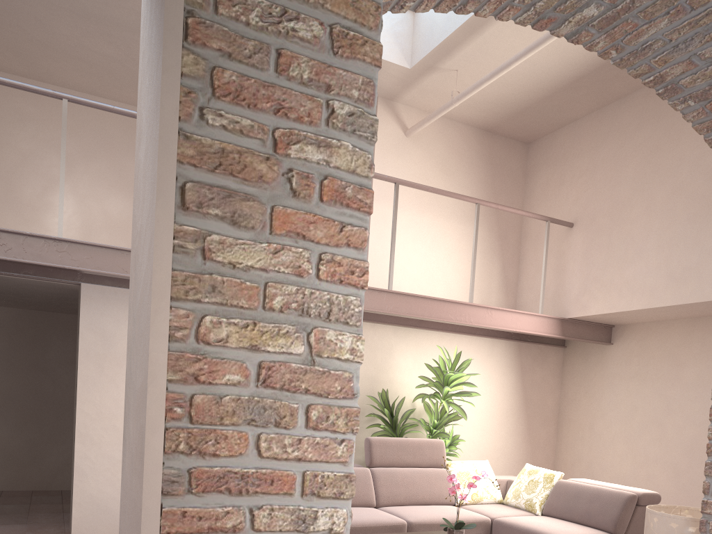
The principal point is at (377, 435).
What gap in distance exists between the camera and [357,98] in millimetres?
1336

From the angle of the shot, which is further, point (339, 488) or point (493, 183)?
point (493, 183)

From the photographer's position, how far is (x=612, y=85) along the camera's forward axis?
5.74 metres

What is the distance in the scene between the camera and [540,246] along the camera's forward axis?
689 cm

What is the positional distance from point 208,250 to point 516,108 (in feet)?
20.0

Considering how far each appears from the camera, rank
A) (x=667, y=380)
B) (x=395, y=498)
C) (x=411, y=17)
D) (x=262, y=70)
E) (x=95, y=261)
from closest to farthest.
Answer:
(x=262, y=70) < (x=95, y=261) < (x=395, y=498) < (x=411, y=17) < (x=667, y=380)

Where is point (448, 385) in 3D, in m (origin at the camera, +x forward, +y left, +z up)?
(6.01, -0.68, 0.48)

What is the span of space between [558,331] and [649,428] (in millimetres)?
1344

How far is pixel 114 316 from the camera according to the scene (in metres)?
5.02

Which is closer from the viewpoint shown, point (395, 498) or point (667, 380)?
point (395, 498)

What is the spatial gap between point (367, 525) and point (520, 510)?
1592 millimetres

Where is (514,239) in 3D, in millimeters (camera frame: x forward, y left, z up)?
(7130, -1548, 2216)

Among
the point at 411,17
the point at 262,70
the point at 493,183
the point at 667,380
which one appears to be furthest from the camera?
the point at 493,183

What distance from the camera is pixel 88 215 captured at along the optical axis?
21.9 ft

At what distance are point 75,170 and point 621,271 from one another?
18.4ft

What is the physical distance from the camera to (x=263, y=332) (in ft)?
4.20

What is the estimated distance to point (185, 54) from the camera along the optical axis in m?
1.17

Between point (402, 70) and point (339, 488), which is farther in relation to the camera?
point (402, 70)

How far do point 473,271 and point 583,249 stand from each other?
1270 millimetres

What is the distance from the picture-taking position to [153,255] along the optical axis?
46.0 inches

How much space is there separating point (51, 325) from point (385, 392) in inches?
158

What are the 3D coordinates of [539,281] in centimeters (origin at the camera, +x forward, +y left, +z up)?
(688, -177, 168)

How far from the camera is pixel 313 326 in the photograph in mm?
1333
